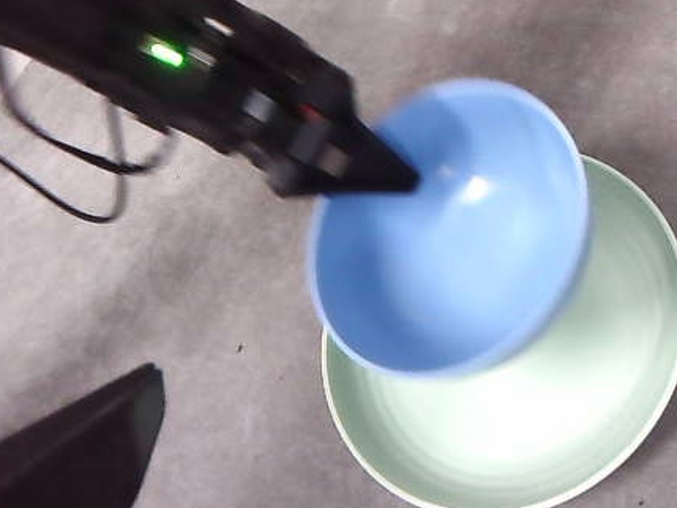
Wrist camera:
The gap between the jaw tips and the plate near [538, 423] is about twenty-five centimetres.
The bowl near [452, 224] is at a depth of thirty-six centimetres.
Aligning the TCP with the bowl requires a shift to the right.
